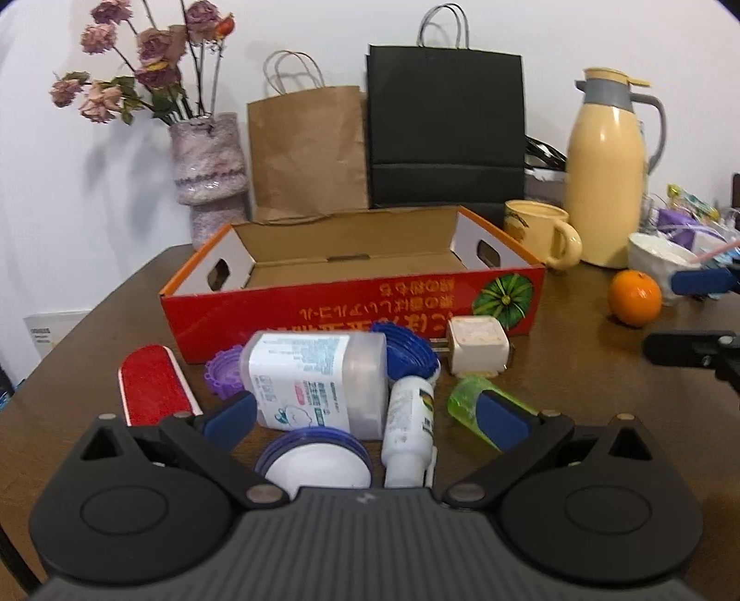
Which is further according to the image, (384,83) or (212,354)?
(384,83)

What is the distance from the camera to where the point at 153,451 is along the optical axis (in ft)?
0.259

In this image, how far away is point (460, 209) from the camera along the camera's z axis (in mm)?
457

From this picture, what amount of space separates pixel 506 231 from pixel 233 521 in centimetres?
49.3

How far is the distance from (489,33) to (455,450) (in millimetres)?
691

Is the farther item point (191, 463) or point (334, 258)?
point (334, 258)

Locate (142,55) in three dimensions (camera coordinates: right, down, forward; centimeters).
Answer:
(-31.3, -35.1, 30.0)

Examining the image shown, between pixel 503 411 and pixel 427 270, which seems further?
pixel 427 270

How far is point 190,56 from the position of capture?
0.465 meters

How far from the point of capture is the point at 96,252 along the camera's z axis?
0.657 meters

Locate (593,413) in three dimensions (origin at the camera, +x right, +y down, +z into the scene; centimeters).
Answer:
(16.8, 7.8, 20.8)

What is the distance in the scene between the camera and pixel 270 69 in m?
0.502

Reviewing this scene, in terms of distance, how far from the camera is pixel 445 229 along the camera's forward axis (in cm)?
47.7

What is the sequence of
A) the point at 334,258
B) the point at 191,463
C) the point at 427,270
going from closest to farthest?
1. the point at 191,463
2. the point at 427,270
3. the point at 334,258

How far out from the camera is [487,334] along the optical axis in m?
0.253

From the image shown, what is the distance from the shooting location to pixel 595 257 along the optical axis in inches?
17.24

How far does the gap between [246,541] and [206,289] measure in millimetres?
321

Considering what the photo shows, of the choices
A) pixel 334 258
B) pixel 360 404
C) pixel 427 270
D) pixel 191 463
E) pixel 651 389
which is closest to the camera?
pixel 191 463

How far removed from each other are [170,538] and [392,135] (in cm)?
53.6

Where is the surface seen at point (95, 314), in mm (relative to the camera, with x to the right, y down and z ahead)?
(-392, 9, 383)

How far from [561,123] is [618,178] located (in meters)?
0.266

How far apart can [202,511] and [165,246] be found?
0.764 m

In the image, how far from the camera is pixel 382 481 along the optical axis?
18.0 centimetres
